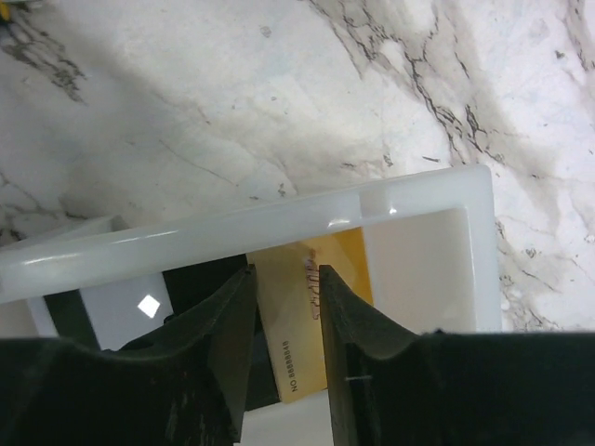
Operator: closer one? the spot at pixel (172, 215) / the spot at pixel (387, 197)
Answer in a sentence.
Robot: Measured from the camera, the closer of the spot at pixel (172, 215) and the spot at pixel (387, 197) is the spot at pixel (387, 197).
Operator: closer one? the spot at pixel (332, 44) / the spot at pixel (556, 160)
Answer in a sentence.
Robot: Measured from the camera, the closer of the spot at pixel (332, 44) and the spot at pixel (556, 160) is the spot at pixel (332, 44).
Operator: distance from the spot at pixel (38, 234) to the spot at pixel (387, 197)? No need to be exact. Answer in a sentence.
Robot: The Euclidean distance from the spot at pixel (38, 234) to the spot at pixel (387, 197) measures 140 mm.
Operator: how far away is the spot at pixel (38, 234) from the camera in this shot
No need to be exact. Answer in a sentence.
Robot: From the lens, the spot at pixel (38, 234) is about 149 mm away.
Operator: How far off is the spot at pixel (165, 36) from whoever took this picture? No need to be exact. Answer in a sentence.
Robot: From where the picture was taken, the spot at pixel (165, 36) is about 148 mm away.
